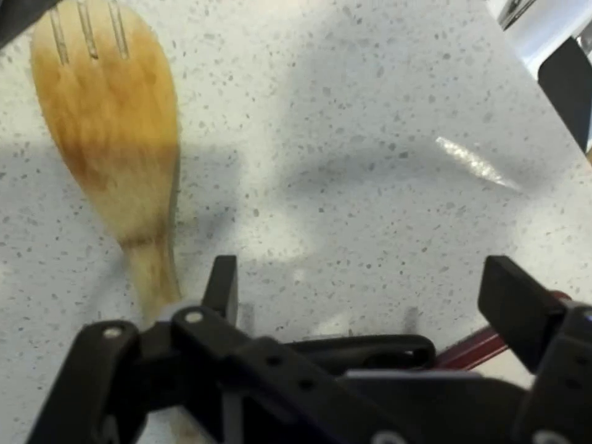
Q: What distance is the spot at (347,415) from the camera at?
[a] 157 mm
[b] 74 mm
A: [b] 74 mm
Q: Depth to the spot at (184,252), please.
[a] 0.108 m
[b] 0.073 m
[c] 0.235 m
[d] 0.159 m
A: [c] 0.235 m
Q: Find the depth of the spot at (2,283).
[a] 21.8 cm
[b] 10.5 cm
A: [a] 21.8 cm
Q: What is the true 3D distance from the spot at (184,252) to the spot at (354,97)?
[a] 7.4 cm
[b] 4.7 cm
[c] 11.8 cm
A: [c] 11.8 cm
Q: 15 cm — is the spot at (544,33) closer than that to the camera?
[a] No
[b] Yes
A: [a] No
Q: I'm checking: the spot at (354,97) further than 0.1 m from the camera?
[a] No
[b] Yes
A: [b] Yes
